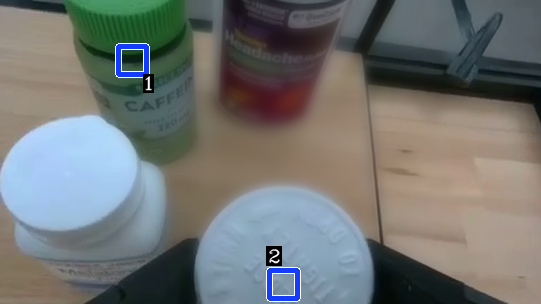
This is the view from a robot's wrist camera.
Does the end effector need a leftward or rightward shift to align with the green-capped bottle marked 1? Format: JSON {"estimate": "left"}
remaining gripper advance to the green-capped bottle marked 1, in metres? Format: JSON {"estimate_m": 0.052}
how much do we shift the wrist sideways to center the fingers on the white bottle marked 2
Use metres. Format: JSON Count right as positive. {"right_m": -0.002}
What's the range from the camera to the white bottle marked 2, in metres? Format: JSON {"estimate_m": 0.090}
